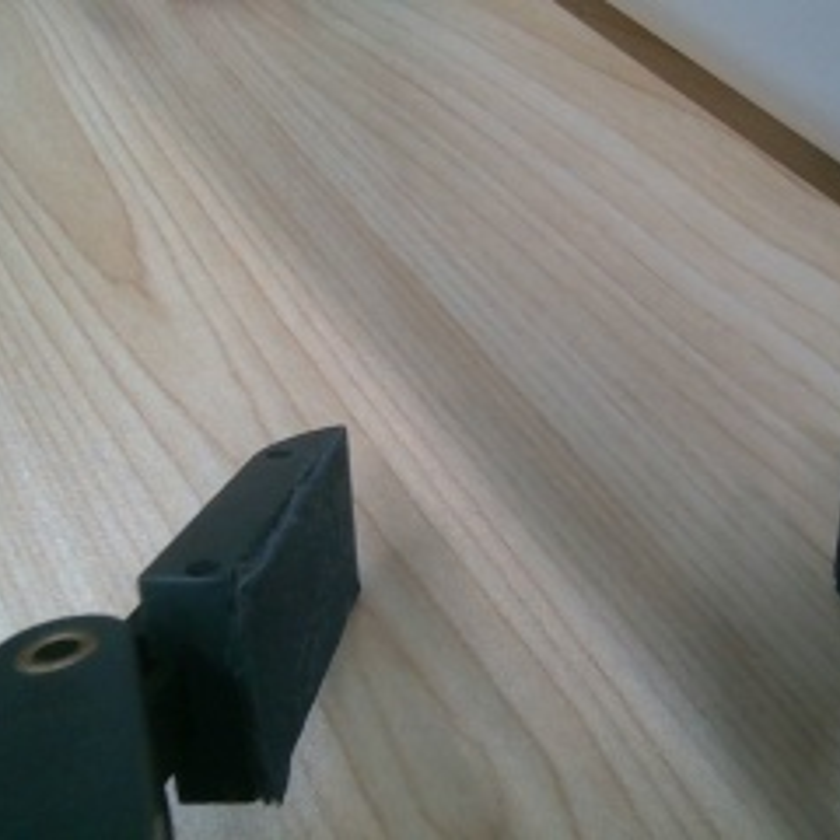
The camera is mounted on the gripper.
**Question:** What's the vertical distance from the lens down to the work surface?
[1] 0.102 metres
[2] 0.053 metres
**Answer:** 1

